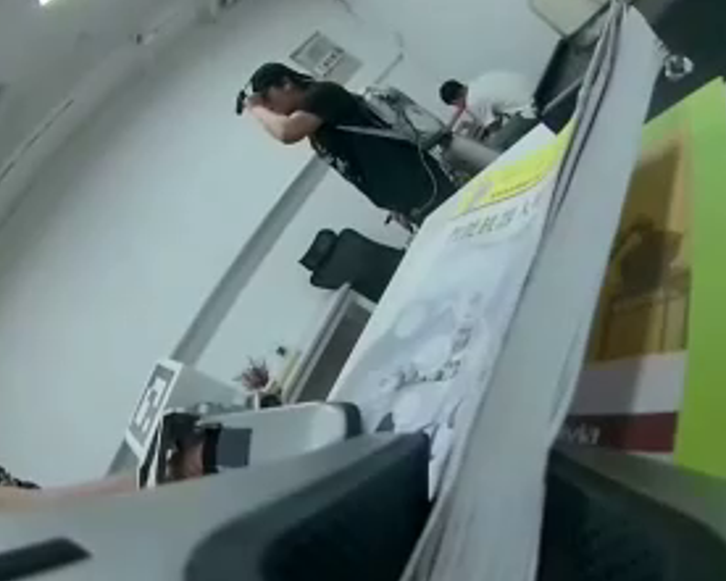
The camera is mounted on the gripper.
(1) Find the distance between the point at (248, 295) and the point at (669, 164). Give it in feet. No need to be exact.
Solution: About 10ft, straight-line.
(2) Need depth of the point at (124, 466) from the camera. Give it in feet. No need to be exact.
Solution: I'd say 9ft.
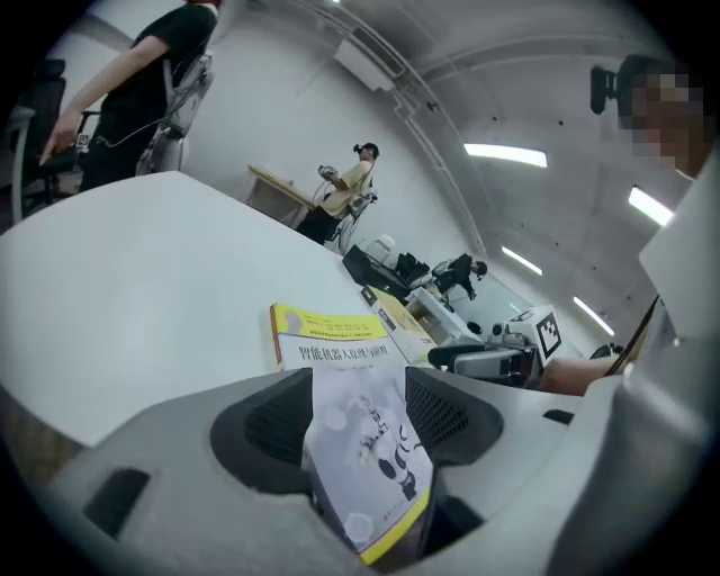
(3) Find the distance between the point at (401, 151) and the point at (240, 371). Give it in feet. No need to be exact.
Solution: About 13ft, straight-line.
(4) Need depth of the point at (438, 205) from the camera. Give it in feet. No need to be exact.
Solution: I'd say 12ft.
